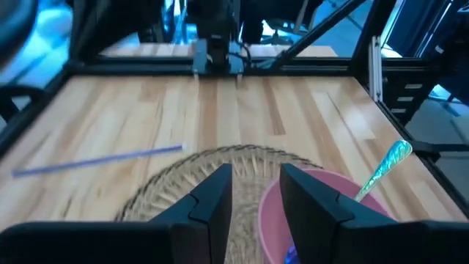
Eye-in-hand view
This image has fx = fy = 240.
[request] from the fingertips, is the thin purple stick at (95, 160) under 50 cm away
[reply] yes
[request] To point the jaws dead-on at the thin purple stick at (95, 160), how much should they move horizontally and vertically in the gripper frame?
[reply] left 25.3 cm; down 12.5 cm
